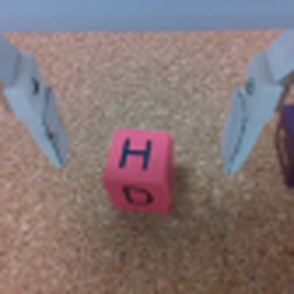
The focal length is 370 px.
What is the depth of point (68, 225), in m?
0.230
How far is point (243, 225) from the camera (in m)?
0.219
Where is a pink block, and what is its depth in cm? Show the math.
Location: (141, 173)
Endpoints: (106, 171), (173, 171)
Size in the image = 173 - 106 = 67 px
Real size ≈ 3.7 cm
Depth = focal length * real size / size in the image = 370 * 3.7 / 67 = 20.4 cm
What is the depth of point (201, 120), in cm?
26.7
